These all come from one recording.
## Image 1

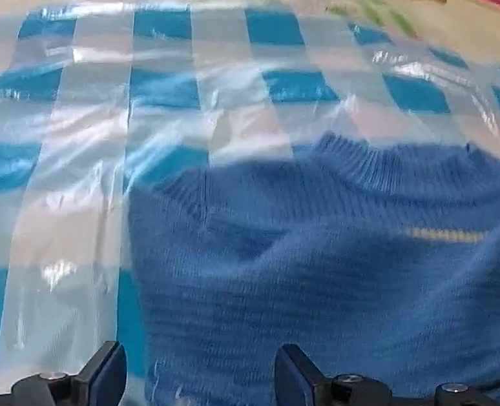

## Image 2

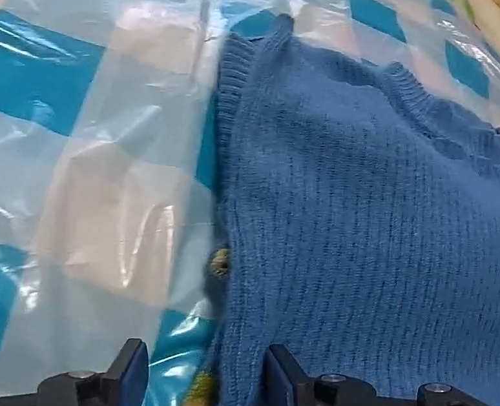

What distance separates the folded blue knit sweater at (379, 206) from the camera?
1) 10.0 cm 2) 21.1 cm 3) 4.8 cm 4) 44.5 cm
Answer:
2
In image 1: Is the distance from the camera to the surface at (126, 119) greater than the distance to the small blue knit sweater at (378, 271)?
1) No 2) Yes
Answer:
2
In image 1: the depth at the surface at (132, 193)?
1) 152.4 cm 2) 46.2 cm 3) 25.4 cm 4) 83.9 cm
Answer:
3
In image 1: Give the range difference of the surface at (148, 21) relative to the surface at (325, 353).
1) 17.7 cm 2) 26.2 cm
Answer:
2
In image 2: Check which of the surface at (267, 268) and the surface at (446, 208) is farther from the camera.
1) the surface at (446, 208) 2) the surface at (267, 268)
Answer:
1
